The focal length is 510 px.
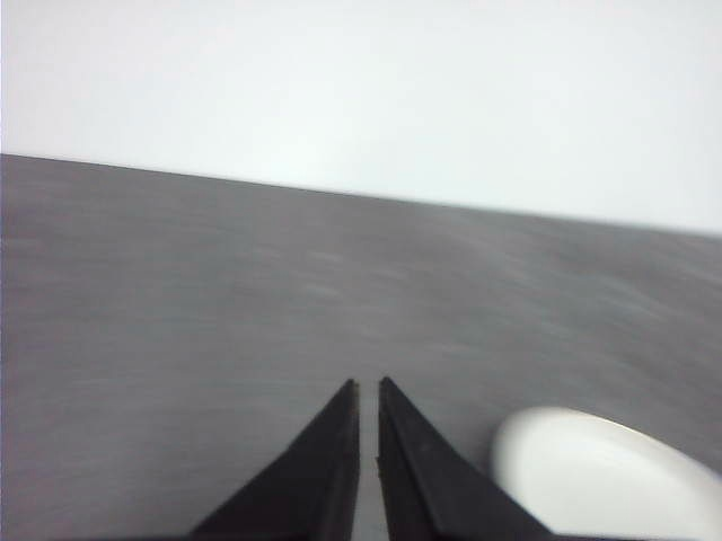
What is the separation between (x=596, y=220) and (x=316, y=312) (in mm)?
631

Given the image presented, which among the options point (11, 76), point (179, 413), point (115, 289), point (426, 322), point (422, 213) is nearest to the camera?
point (179, 413)

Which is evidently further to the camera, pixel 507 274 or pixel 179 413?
pixel 507 274

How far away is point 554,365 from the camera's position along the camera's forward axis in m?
0.508

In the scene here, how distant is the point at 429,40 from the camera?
26.88 inches

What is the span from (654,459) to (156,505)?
359mm

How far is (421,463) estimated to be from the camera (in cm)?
8.3

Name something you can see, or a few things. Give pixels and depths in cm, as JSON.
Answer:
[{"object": "white plate", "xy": [598, 475], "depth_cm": 39.3}]

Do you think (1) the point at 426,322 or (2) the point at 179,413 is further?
(1) the point at 426,322

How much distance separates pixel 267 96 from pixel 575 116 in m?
0.467

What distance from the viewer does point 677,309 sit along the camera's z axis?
0.678 metres

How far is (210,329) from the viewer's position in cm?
44.4

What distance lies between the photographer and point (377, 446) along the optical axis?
0.369 metres

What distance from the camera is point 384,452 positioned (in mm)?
107

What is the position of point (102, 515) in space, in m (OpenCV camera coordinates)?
(-0.150, 0.137, 0.288)

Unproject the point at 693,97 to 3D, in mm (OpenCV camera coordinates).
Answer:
(517, -278, 822)

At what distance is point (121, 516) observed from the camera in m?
0.290
